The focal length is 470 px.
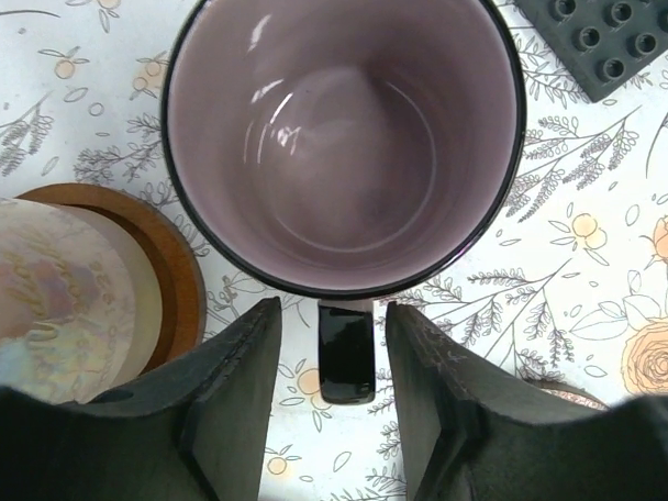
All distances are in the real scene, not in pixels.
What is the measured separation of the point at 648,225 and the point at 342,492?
0.181 meters

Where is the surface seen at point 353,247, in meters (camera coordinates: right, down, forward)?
(0.008, -0.001, 0.189)

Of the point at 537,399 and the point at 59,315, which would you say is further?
the point at 59,315

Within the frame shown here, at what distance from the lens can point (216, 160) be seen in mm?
145

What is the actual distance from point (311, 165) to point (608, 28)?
13.6cm

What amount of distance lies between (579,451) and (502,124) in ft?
0.316

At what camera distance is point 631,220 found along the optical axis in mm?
204

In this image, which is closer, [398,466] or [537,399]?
[537,399]

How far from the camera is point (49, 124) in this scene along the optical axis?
0.212 metres

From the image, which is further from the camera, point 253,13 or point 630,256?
point 630,256

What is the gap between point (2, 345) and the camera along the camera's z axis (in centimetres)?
10.7

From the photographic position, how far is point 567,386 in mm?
206

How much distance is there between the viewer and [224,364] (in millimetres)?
91

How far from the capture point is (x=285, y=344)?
212 millimetres

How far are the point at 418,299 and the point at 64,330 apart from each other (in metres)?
0.137

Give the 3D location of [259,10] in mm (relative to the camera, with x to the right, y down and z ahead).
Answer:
(-20, -66, 129)

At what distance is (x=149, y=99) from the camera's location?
21.0 centimetres

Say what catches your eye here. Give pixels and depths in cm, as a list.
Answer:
- coaster [179, 267]: 20.3 cm
- mauve mug [344, 131]: 18.9 cm
- pale pink mug [14, 300]: 11.4 cm
